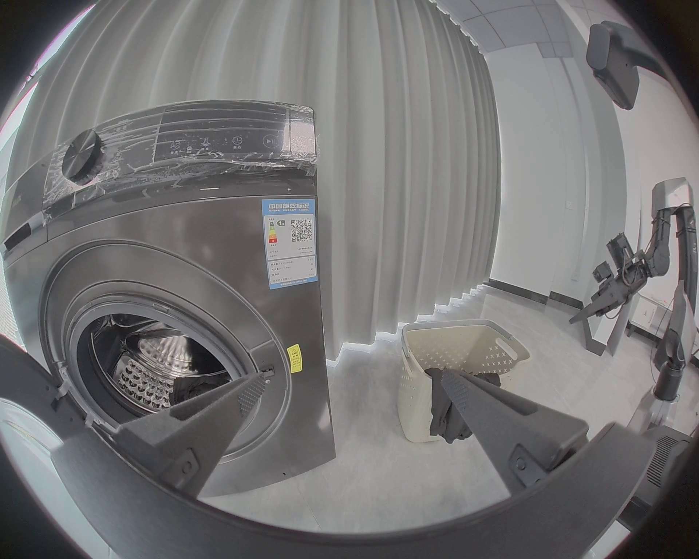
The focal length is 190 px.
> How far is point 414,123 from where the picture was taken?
77.6 centimeters, roughly.
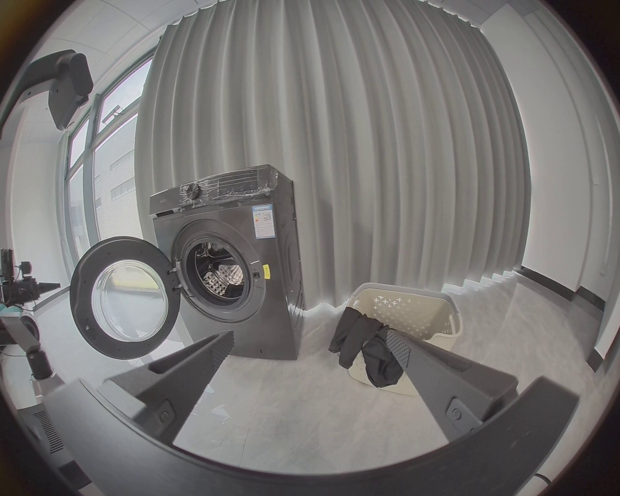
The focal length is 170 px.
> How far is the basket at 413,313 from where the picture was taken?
60.7 centimeters, roughly.
